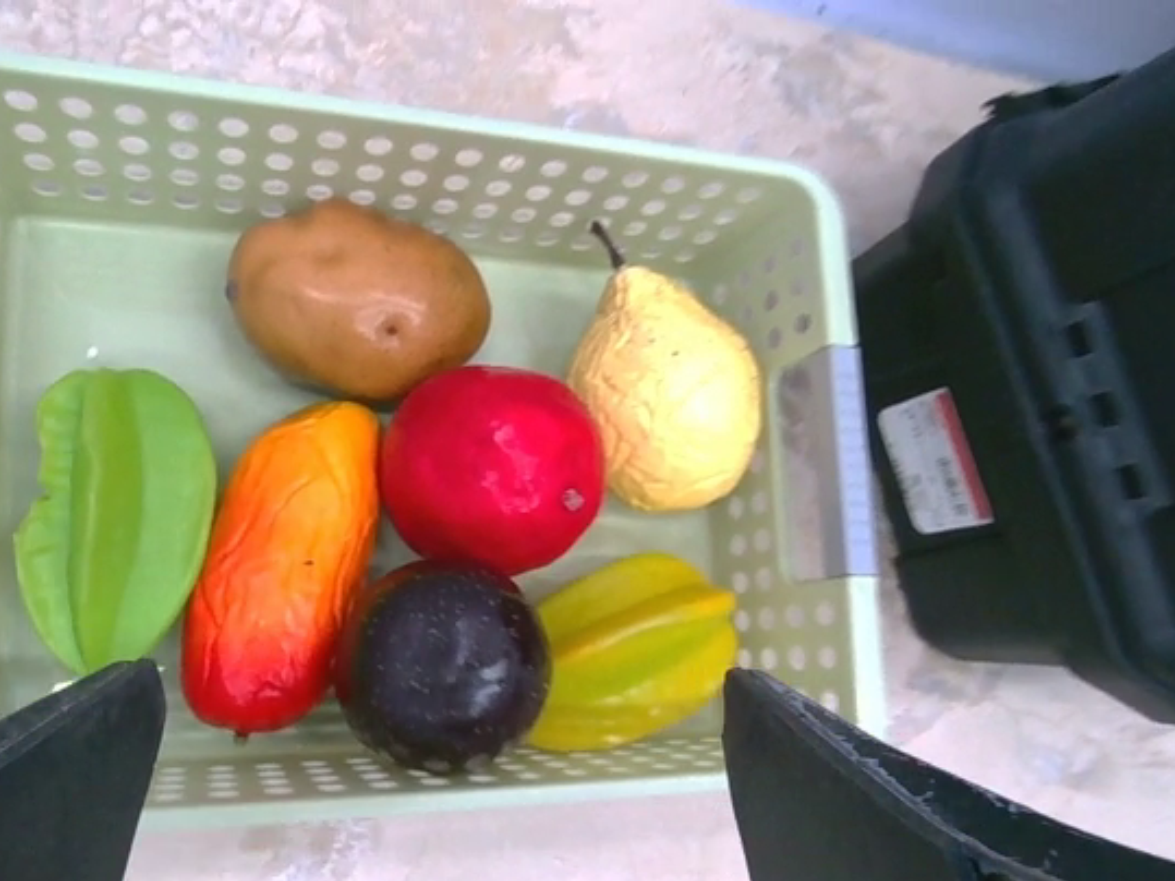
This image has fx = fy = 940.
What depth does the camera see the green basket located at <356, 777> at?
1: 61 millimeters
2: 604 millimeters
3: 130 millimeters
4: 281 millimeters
4: 281 millimeters
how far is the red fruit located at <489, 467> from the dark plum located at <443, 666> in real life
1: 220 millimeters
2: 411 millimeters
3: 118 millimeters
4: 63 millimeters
4: 63 millimeters
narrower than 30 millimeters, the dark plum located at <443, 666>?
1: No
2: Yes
1: No
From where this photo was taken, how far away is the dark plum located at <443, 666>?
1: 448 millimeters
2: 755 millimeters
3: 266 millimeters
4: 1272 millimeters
3: 266 millimeters
